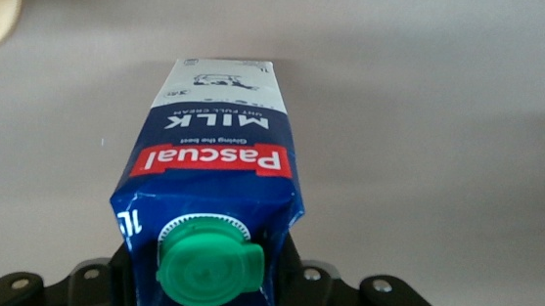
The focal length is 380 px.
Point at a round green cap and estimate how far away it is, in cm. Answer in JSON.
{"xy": [208, 263], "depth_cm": 12.2}
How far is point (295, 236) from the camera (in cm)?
40.1
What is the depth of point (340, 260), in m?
0.410
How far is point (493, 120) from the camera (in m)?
0.380
